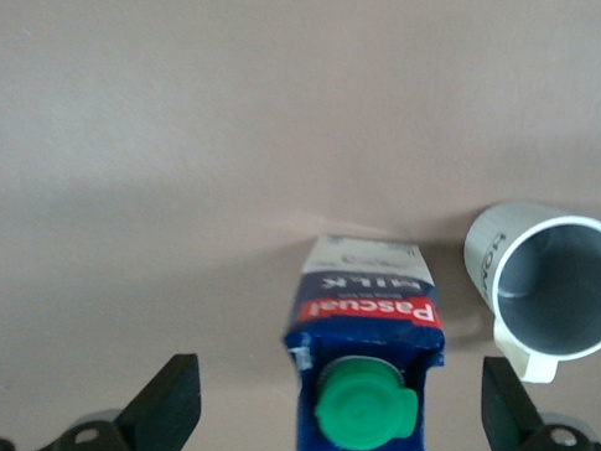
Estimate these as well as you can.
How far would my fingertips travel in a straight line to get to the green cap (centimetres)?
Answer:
1.3
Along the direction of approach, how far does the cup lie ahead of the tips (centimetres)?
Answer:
18.8
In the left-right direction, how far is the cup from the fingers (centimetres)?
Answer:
right: 14.6
